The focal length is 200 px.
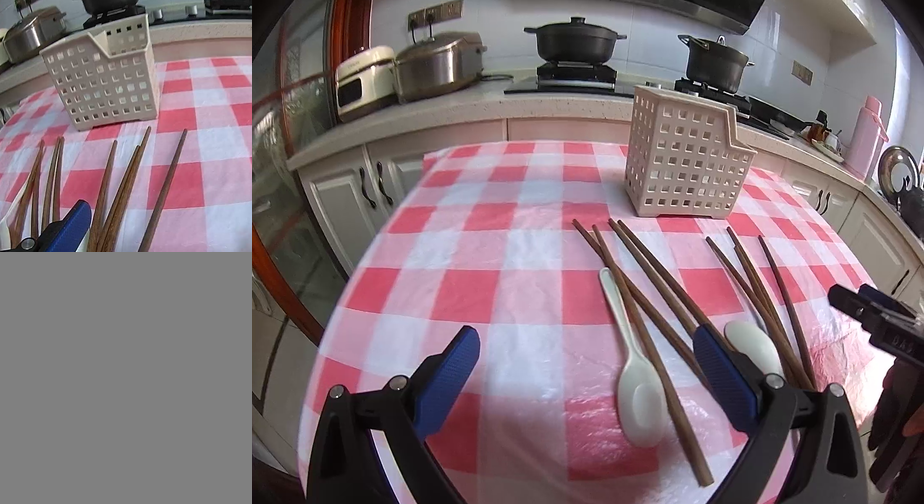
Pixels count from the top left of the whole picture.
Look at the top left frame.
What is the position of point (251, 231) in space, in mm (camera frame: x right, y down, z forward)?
(100, 88, 126)

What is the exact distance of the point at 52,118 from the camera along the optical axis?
0.42m

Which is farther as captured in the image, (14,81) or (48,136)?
(14,81)

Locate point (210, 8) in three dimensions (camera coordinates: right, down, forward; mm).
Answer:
(267, -428, 579)

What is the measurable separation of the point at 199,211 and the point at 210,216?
0.039 feet

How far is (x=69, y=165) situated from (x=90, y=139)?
54 millimetres

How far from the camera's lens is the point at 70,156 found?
0.944ft

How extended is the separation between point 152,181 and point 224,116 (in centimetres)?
14.2

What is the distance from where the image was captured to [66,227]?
0.285 ft

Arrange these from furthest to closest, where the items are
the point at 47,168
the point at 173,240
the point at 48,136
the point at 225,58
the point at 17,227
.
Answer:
the point at 225,58 → the point at 48,136 → the point at 47,168 → the point at 17,227 → the point at 173,240

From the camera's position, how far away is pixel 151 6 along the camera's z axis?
915mm

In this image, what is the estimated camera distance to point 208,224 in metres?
0.15

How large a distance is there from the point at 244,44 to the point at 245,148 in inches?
14.11

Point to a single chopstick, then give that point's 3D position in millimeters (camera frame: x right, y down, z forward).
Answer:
(151, 224), at (20, 88, 165)

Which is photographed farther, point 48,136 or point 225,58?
point 225,58

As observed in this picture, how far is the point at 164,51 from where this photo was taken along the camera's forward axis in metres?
0.49

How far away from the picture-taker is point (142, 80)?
0.26m

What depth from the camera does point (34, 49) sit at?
31.35 inches
